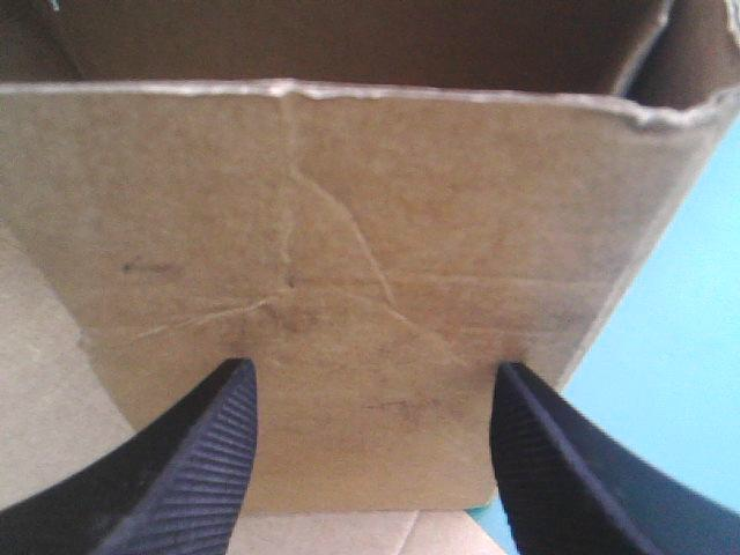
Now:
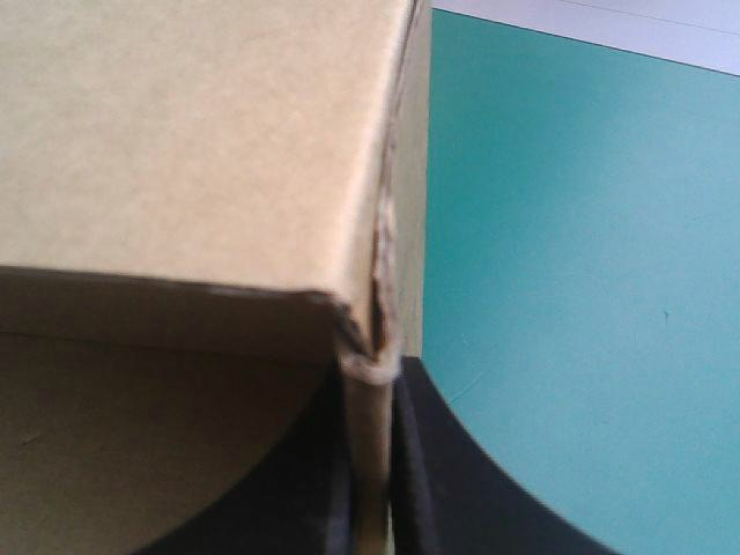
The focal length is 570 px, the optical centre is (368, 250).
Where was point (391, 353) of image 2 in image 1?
moved
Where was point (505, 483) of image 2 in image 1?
on the gripper
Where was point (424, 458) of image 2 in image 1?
on the gripper
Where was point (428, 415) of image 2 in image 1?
on the gripper
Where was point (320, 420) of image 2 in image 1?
on the gripper
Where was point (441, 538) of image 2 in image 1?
on the gripper
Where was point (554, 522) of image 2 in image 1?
on the gripper
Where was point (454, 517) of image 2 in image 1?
on the gripper
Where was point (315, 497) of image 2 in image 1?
on the gripper
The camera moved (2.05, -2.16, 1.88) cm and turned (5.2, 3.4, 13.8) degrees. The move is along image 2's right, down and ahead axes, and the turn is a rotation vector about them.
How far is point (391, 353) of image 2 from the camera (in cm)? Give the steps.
Same point in image 1: it moved, so can't triangulate
Estimated depth ≈ 8.8 cm
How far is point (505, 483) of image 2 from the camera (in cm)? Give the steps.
Same point in image 1: it moves with the camera, so can't triangulate
Estimated depth ≈ 7.6 cm
